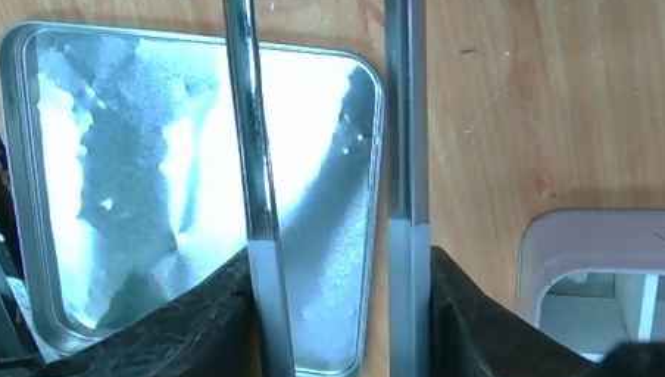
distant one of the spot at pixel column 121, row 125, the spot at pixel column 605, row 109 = spot at pixel column 121, row 125
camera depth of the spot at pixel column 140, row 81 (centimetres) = 30.8
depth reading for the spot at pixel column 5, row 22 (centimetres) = 31.2
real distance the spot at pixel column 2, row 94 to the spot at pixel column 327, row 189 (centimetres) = 16.4
